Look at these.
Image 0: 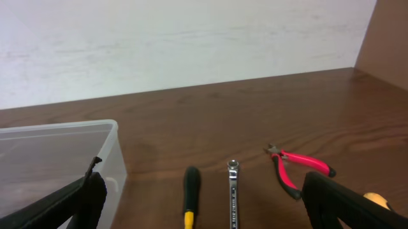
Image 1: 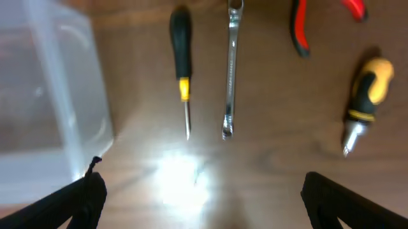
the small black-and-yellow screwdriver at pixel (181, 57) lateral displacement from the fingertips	Left by 25 mm.
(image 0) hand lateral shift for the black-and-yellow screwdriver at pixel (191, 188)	Left by 16 mm.
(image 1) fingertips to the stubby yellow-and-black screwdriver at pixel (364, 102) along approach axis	148 mm.
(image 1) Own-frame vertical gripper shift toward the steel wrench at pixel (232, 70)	Up.
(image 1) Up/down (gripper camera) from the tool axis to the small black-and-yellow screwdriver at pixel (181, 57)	Up.
